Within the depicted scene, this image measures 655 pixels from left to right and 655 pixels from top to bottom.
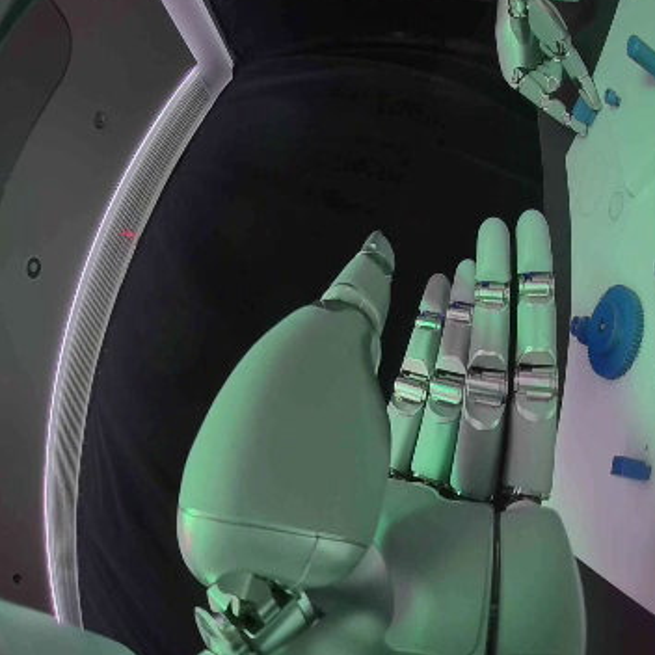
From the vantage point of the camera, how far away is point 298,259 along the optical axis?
77.7 cm

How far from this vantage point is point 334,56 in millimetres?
958

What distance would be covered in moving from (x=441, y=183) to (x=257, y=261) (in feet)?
2.06

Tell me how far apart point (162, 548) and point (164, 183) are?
1.35 meters

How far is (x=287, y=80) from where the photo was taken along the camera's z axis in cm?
100.8

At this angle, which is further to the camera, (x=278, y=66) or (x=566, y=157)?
(x=278, y=66)

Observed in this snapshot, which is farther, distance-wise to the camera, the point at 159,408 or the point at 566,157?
the point at 159,408

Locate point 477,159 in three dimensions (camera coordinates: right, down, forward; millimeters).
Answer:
(480, -452, 664)

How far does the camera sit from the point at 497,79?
692 mm

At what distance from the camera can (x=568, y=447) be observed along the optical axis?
0.482 ft

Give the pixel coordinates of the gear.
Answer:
(613, 332)

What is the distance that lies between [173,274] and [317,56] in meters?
1.07

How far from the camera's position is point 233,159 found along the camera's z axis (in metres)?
0.98

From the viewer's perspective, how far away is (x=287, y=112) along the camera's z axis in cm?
94.6

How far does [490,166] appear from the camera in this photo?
2.123ft

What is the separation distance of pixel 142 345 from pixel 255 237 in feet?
2.09

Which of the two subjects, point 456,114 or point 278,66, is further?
point 278,66

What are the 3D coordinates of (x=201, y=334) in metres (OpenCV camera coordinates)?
(-0.445, 0.017, 0.841)
